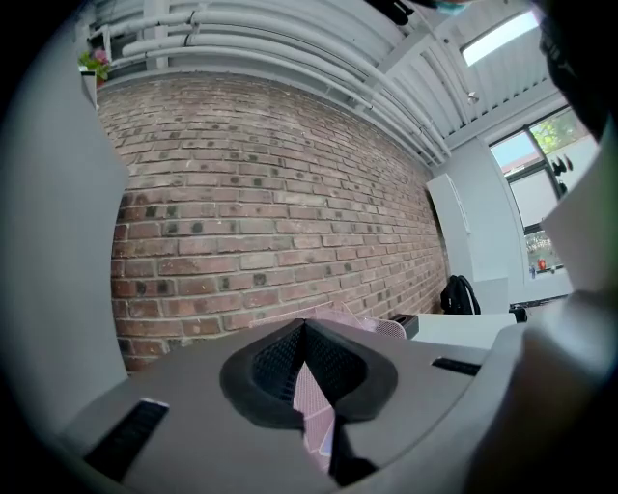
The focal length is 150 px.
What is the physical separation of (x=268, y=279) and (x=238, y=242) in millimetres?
149

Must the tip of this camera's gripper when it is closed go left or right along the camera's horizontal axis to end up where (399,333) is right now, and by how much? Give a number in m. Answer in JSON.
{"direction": "right", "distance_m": 0.164}

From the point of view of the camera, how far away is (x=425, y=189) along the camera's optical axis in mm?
1420

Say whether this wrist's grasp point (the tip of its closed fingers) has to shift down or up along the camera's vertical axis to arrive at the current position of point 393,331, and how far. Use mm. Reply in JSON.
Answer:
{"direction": "down", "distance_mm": 112}

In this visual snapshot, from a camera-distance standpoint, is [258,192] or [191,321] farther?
[258,192]

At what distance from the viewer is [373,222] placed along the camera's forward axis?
2.463 ft

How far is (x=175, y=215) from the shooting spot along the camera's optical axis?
35.6 centimetres

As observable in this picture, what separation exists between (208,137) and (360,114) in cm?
144.4

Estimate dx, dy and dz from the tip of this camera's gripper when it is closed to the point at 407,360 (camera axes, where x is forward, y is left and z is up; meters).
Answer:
(-0.064, -0.034, 0.005)

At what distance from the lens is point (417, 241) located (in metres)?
0.982

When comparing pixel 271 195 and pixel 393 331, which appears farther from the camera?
pixel 271 195

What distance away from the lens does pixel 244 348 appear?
6.0cm

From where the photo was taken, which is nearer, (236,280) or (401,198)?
(236,280)

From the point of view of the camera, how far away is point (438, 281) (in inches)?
42.49

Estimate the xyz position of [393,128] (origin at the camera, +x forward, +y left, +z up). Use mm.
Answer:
(1277, -998, 1374)

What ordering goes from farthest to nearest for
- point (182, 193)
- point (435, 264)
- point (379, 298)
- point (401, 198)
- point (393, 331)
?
point (435, 264) > point (401, 198) > point (379, 298) > point (182, 193) > point (393, 331)

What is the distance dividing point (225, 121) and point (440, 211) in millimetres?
1973

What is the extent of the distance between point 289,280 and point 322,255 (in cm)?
16.2

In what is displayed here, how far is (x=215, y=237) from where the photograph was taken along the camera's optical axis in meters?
0.404

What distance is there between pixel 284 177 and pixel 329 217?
254 millimetres

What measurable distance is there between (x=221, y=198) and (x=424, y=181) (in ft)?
7.189

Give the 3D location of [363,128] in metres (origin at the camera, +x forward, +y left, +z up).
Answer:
(1.040, -0.496, 1.047)

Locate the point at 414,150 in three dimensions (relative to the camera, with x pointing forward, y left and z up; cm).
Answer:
(163.7, -158.3, 143.3)

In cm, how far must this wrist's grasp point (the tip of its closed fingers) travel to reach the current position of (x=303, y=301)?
40.1

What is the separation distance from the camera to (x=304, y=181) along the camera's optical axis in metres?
0.600

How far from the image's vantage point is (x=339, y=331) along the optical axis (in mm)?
81

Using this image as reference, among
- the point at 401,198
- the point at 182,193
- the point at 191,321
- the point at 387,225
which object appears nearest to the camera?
the point at 191,321
